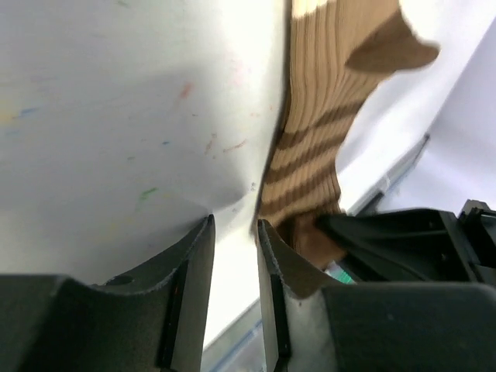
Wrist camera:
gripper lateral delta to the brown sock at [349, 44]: 52 millimeters to the right.
